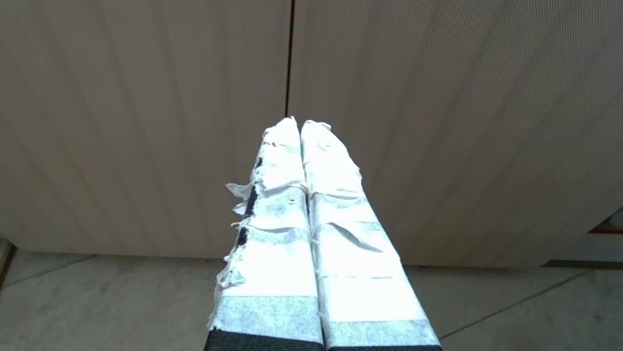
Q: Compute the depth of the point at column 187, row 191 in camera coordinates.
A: 53.4 centimetres
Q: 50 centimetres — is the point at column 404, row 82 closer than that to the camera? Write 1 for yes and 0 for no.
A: 1
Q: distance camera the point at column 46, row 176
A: 50.0 centimetres
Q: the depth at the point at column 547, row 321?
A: 77.8 centimetres
